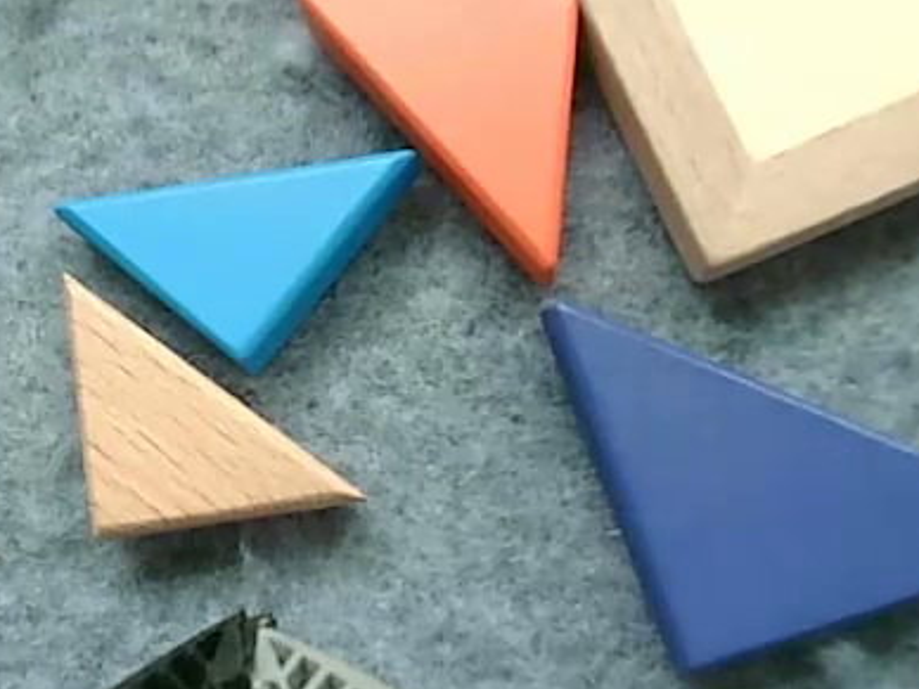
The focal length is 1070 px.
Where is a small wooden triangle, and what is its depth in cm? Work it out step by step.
Location: (169, 432)
Edge pixels: (104, 537), (216, 384)
Apparent span = sqrt((216 - 104)**2 + (537 - 384)**2) = 190 px
Real span ~ 2.4 cm
Depth = focal length * real span / apparent span = 1070 * 2.4 / 190 = 13.5 cm
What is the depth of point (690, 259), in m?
0.129
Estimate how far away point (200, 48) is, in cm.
14.7
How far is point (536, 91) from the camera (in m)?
0.130
